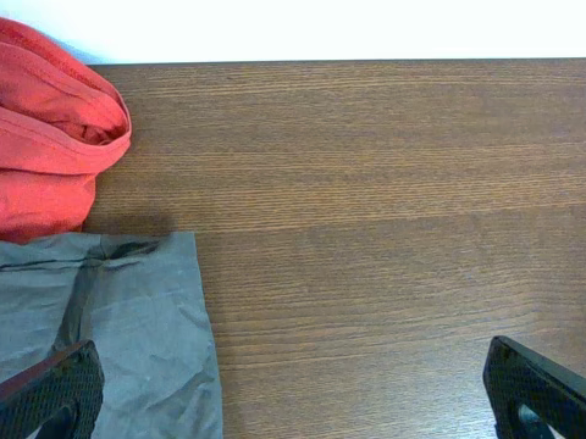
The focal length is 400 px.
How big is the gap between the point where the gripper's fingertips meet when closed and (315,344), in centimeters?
22.1

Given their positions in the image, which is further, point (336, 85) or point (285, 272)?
point (336, 85)

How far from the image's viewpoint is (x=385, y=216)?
0.33 metres

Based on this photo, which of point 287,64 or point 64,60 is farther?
point 287,64

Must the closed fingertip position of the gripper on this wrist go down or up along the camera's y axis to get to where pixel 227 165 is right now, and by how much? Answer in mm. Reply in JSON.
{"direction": "up", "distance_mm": 78}

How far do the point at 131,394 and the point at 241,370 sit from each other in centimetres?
7.7

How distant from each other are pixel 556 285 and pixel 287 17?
316 mm

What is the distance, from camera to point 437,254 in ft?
1.09

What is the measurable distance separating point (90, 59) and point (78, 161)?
3.83 inches

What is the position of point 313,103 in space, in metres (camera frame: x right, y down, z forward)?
(0.018, -0.101, 0.345)

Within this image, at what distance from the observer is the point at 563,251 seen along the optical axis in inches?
13.66

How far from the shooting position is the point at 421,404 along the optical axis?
307 mm

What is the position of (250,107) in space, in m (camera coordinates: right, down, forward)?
(-0.036, -0.095, 0.337)

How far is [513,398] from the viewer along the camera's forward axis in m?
0.08

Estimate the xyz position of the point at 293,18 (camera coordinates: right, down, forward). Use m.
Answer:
(0.000, -0.152, 0.299)

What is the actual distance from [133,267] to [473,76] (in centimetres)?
33.9

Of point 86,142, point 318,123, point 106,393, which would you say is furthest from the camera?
point 318,123

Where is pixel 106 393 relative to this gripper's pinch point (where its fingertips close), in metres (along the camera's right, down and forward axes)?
(-0.118, 0.076, 0.155)

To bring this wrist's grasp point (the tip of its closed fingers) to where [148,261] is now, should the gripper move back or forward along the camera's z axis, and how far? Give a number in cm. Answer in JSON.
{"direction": "forward", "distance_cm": 16.7}

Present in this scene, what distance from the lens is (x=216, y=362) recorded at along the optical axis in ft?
0.92

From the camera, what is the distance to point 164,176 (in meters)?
0.32

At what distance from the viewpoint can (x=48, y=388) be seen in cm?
7.5

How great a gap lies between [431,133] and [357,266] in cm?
13.9

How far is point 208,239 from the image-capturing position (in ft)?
1.02

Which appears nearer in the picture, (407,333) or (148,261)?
(148,261)

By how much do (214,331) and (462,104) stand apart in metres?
0.29

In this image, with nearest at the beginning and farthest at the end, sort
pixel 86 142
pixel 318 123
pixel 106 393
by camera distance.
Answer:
pixel 106 393 < pixel 86 142 < pixel 318 123
